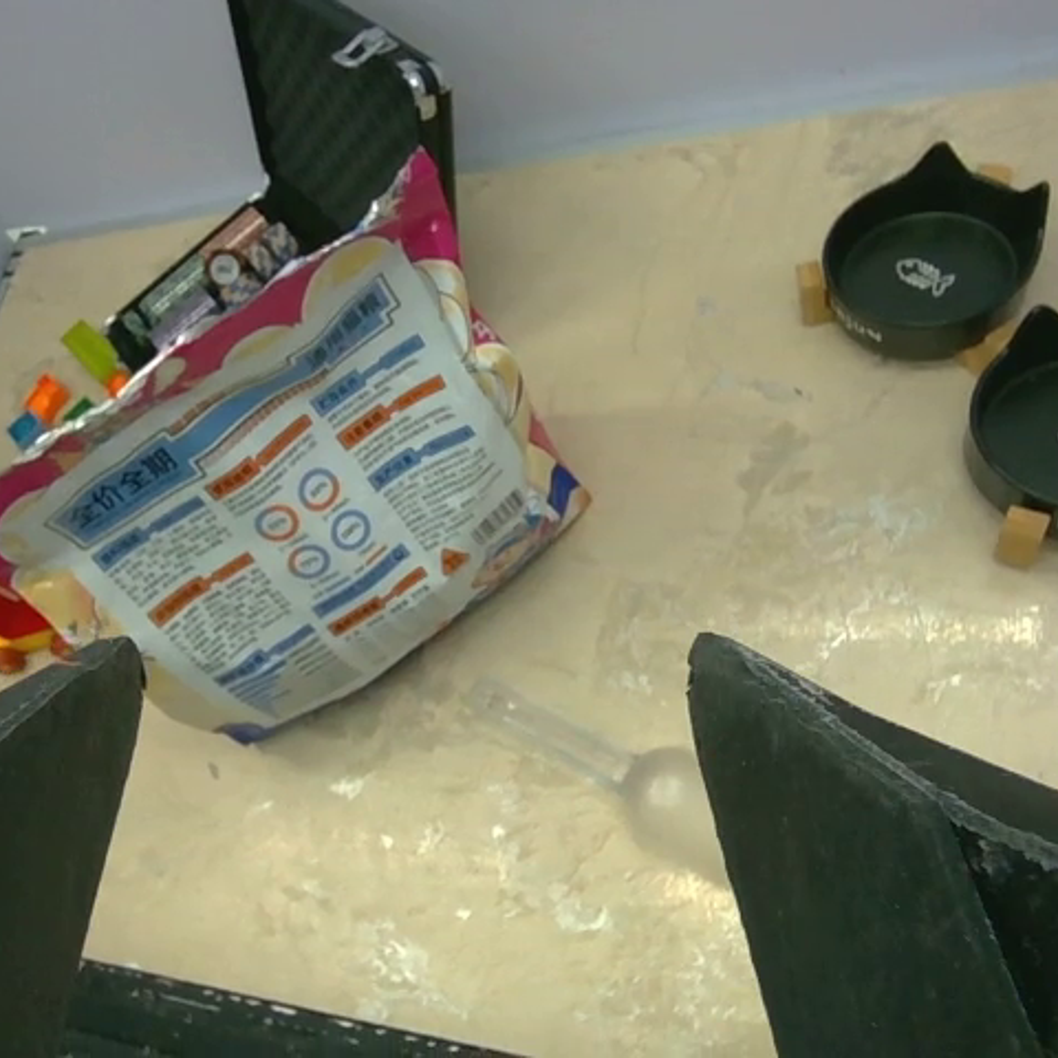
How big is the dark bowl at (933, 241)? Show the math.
True size ≈ 13.3 cm
Opposite edges: (889, 356), (964, 168)
Size in the image = √((964 − 889)² + (356 − 168)²) = 202 px
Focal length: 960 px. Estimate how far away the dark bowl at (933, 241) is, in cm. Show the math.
Distance from the camera = focal length × true size / size in the image = 960 × 13.3 / 202 = 63.2 cm
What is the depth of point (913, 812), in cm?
8.2
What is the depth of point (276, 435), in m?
0.52
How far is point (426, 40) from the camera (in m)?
0.80
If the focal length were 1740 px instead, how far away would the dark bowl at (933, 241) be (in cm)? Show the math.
Distance from the camera = focal length × true size / size in the image = 1740 × 13.3 / 202 = 114.6 cm
